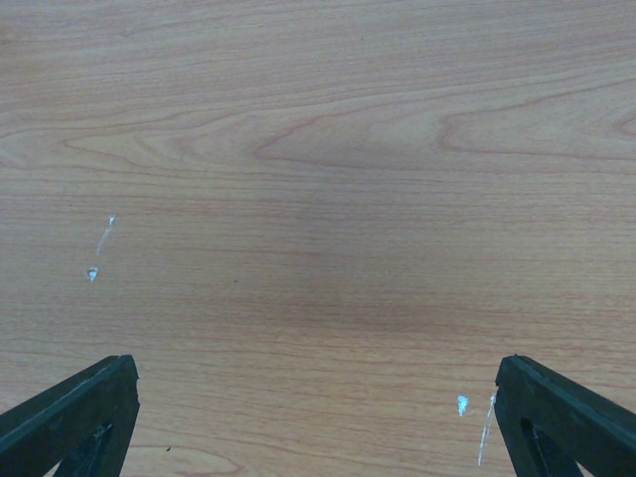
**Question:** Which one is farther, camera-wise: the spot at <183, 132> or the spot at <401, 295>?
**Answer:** the spot at <183, 132>

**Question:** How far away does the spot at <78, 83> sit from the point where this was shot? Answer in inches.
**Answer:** approximately 10.9 in

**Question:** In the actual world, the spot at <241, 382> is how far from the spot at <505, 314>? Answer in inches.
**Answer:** approximately 5.1 in

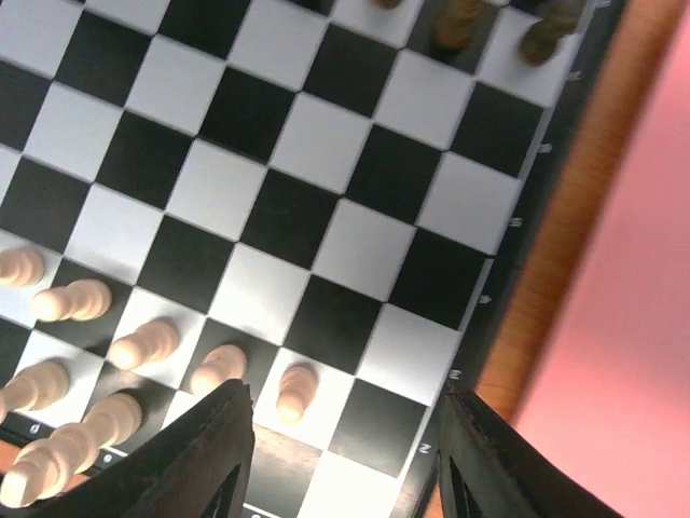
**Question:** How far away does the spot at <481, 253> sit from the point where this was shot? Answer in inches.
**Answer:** approximately 6.6 in

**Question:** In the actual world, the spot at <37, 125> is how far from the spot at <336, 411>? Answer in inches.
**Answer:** approximately 6.6 in

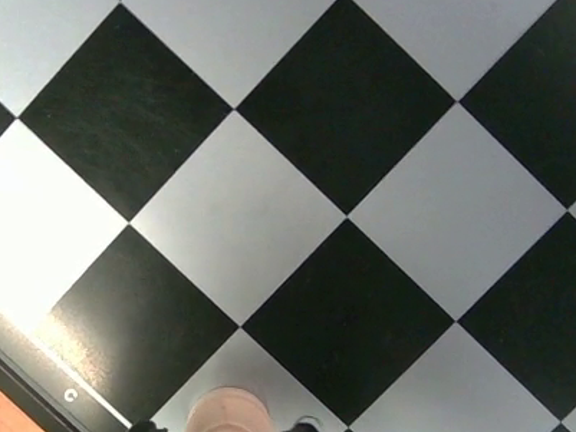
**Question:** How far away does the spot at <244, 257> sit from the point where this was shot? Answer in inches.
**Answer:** approximately 4.6 in

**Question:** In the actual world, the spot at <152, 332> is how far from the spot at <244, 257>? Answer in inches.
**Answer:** approximately 1.0 in

